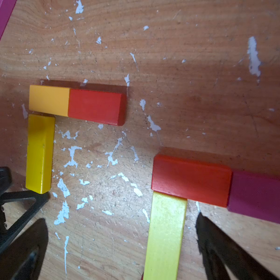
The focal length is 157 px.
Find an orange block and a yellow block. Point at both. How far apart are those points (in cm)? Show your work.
Orange block: at (49, 99), depth: about 18.0 cm
Yellow block: at (39, 153), depth: about 19.4 cm
Difference in the image plane: about 6.1 cm
Depth difference = 19.4 - 18.0 = 1.4 cm
Total distance = sqrt(difference in the image plane^2 + depth difference^2) = sqrt(6.1^2 + 1.4^2) = 6.3 cm
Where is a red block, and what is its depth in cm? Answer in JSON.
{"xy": [96, 106], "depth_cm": 15.7}
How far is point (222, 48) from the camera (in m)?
0.13
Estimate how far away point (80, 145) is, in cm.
18.6
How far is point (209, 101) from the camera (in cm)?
13.2
